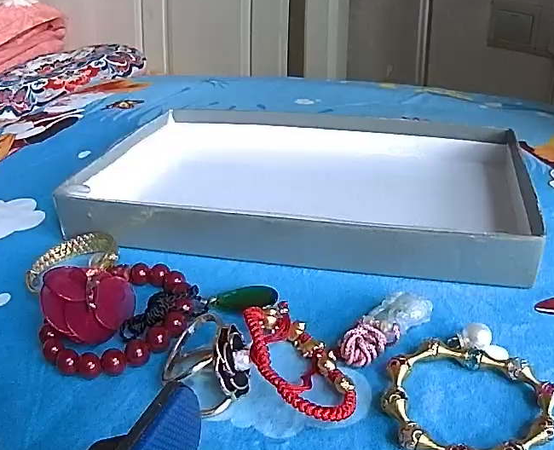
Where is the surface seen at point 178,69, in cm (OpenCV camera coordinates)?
(-24.0, -35.6, 117.9)

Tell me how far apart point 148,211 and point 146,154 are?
0.134 meters

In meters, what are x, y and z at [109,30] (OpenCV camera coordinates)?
(-0.451, -0.490, 1.246)

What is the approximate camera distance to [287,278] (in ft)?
0.932

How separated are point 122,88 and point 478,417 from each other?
60.8cm

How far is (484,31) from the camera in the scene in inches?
32.93

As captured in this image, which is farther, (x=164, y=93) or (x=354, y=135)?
(x=164, y=93)

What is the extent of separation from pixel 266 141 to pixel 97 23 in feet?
3.466

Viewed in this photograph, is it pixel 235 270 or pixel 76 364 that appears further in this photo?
pixel 235 270

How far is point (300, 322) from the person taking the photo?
24.0 cm

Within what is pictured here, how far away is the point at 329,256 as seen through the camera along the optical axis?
0.918 feet

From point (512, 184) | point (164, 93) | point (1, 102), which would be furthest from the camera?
point (1, 102)

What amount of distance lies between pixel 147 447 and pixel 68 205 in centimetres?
25.7

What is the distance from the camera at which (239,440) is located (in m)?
0.191

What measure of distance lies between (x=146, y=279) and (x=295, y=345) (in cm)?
9.7

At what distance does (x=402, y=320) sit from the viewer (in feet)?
0.751

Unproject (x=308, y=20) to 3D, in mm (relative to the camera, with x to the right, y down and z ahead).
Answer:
(45, -385, 941)

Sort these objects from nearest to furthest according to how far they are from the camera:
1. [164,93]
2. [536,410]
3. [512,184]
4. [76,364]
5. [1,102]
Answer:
[536,410], [76,364], [512,184], [164,93], [1,102]

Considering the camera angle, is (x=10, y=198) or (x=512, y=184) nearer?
(x=512, y=184)

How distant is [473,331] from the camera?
218 mm

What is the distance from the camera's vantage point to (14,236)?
348mm

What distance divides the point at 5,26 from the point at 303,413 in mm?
1347

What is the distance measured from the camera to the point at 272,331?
0.237 meters
